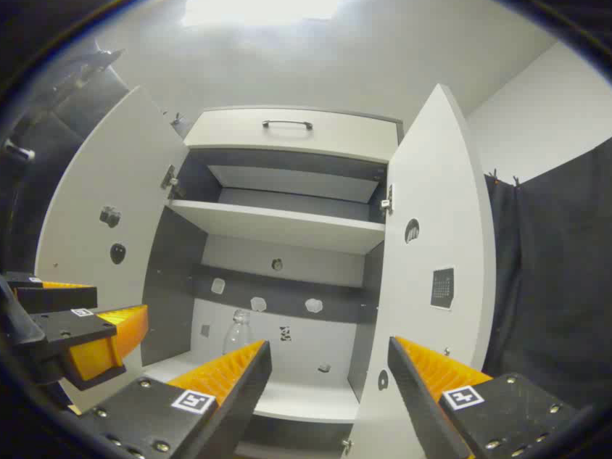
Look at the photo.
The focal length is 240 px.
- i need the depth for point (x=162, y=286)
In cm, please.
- 45.3 cm
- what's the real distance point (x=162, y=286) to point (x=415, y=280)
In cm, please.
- 52.0 cm
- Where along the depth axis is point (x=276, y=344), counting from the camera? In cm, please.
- 60.8 cm
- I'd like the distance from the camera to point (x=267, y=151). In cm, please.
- 47.8 cm
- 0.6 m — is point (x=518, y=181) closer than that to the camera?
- no
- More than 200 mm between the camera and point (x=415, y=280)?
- yes
